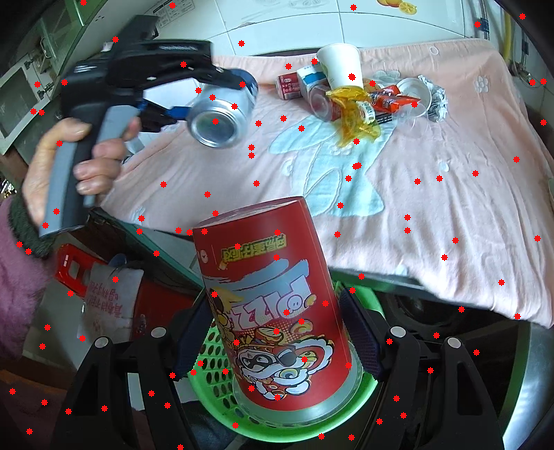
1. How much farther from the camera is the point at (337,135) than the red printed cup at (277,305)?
23.8 cm.
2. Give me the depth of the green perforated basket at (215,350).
30.4 cm.
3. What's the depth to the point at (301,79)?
31.5 cm.
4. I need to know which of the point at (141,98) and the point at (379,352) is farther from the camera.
The point at (141,98).
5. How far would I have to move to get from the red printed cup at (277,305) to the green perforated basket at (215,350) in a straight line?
28.9 cm.
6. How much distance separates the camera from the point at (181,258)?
66.1 cm.
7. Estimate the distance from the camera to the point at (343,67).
24.0 cm.
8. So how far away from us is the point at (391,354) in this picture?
6.3 cm.
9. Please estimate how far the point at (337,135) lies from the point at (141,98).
29.8 cm.
